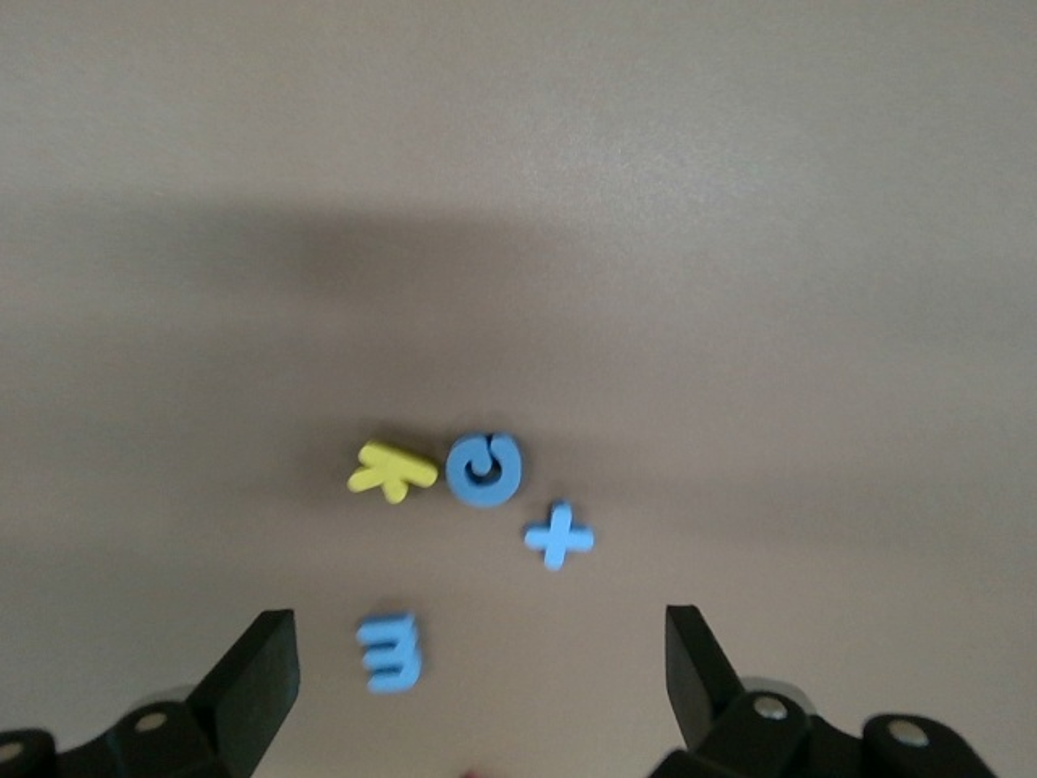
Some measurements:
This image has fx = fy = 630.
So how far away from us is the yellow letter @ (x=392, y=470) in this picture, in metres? ~0.263 metres
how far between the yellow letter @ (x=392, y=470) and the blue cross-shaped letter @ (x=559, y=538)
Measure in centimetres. ~7.8 centimetres
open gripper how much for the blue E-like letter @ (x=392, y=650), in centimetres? ~2.7 centimetres
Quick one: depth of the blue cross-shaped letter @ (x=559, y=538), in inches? ~10.8 inches
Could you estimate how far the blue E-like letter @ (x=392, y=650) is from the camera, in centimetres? ~28.8 centimetres
